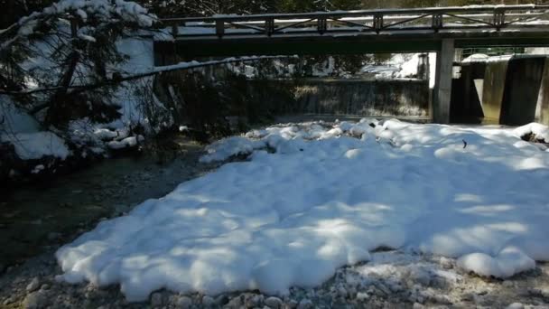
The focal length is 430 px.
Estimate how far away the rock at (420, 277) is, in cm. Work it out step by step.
Endpoints: (410, 272), (430, 279)
Actual span ≈ 17.0 cm
Apparent span = sqrt((430 - 410)^2 + (279 - 272)^2) = 21 px
Depth = focal length * actual span / apparent span = 430 * 17.0 / 21 = 348.1 cm
